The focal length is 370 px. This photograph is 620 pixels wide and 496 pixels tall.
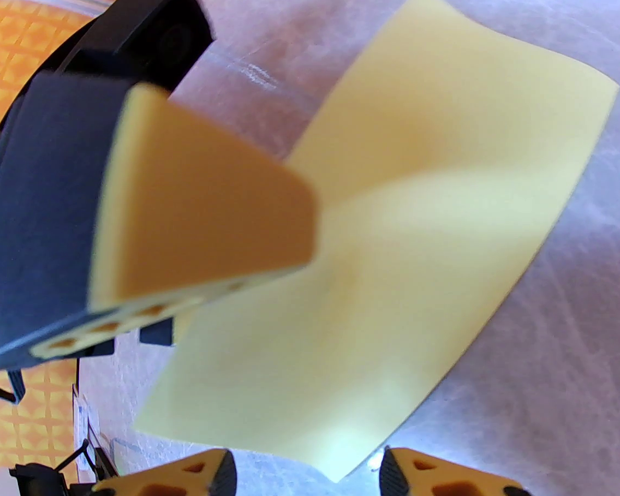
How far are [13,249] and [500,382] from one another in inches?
5.27

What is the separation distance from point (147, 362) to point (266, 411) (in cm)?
16.1

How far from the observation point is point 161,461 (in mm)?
244

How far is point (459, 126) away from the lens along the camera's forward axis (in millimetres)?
131

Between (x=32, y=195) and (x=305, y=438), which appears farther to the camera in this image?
(x=305, y=438)

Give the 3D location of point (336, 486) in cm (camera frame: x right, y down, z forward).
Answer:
(1.2, 10.3, 13.3)

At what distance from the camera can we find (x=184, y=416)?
8.86 inches

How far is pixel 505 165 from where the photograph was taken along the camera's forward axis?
4.54 inches

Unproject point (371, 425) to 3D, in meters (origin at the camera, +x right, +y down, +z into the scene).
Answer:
(0.025, 0.069, 0.131)

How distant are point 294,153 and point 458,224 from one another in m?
0.103

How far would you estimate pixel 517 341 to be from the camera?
0.333 ft

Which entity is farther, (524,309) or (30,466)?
(30,466)

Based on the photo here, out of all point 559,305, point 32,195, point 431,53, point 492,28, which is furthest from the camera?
point 431,53

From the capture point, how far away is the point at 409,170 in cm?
14.4

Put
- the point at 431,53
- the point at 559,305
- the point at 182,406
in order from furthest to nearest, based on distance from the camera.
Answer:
the point at 182,406 > the point at 431,53 > the point at 559,305

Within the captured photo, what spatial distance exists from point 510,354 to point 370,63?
0.498 feet

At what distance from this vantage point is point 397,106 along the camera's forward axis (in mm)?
155

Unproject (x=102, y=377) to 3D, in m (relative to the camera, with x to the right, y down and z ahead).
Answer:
(-0.255, 0.155, 0.373)

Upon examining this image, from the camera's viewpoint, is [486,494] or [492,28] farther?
[492,28]

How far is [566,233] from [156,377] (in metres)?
0.290

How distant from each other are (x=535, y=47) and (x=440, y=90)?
50 mm

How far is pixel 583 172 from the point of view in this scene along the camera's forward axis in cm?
9.4

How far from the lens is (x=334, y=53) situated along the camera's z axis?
0.193 m
